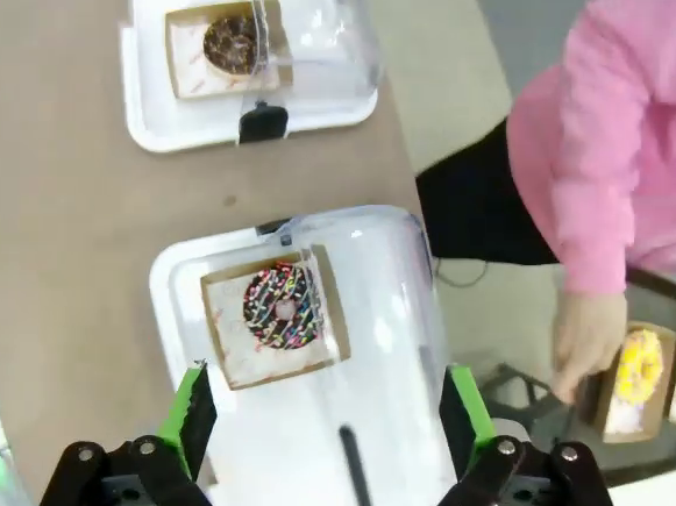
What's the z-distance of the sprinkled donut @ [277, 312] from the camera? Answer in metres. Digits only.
0.448

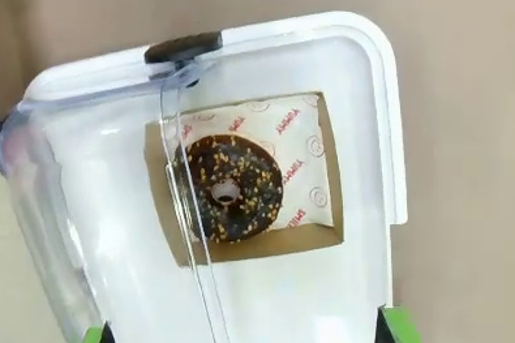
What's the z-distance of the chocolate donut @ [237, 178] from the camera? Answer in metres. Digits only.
0.368

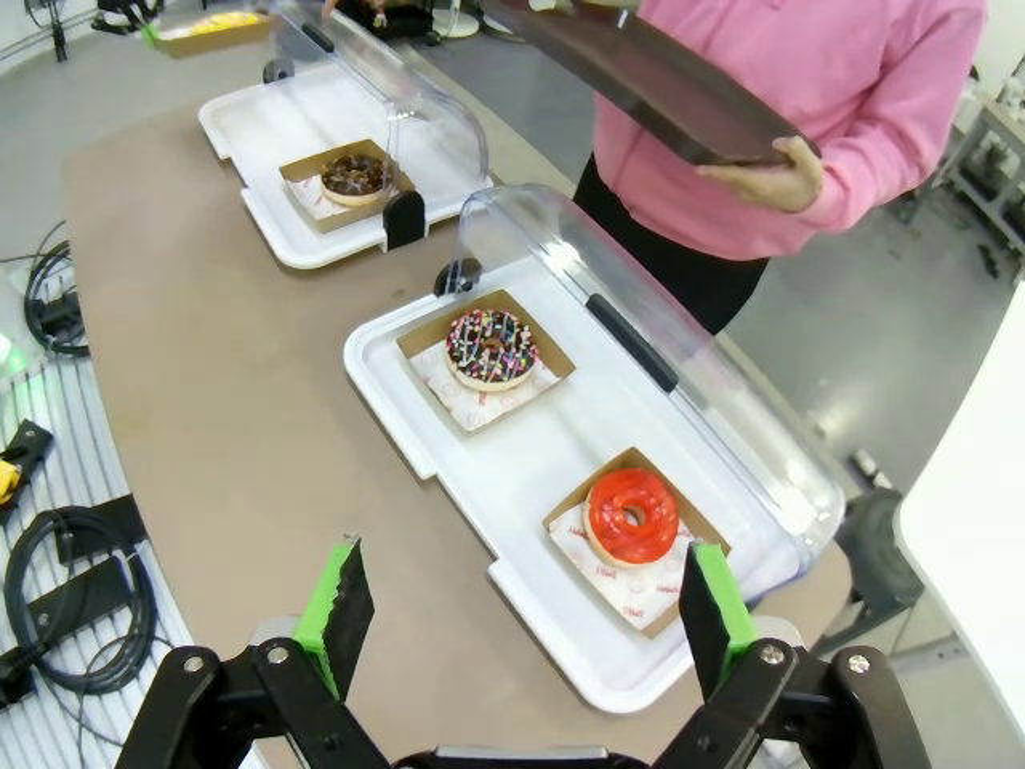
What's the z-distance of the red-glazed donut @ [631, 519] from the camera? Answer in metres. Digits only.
0.525

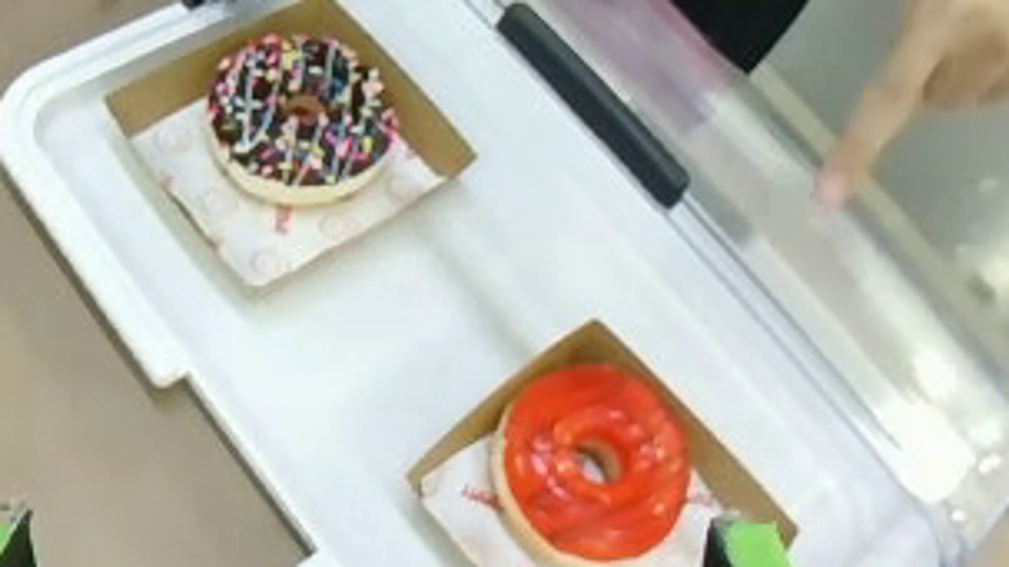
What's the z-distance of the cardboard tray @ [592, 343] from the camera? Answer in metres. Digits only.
0.556

